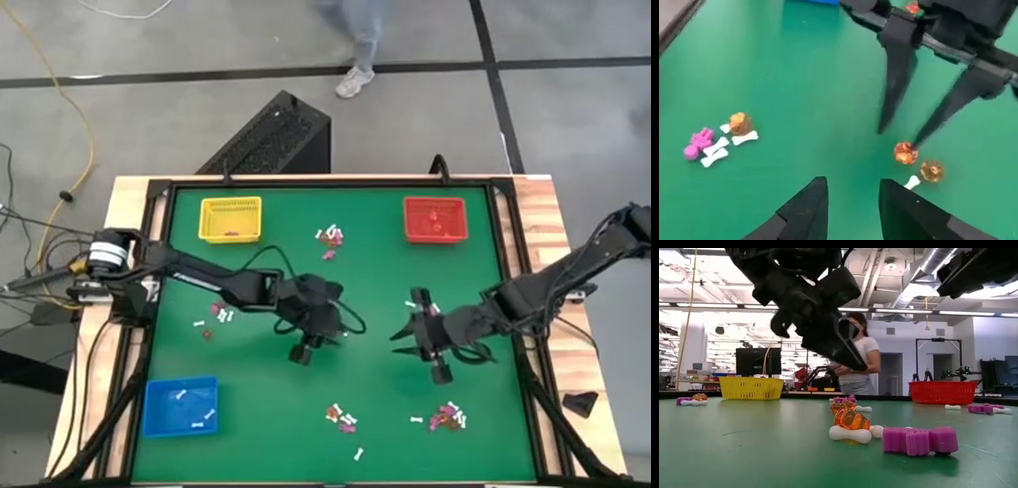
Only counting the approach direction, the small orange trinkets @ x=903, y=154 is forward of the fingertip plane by 18.6 centimetres.
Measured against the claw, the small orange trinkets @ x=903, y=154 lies right.
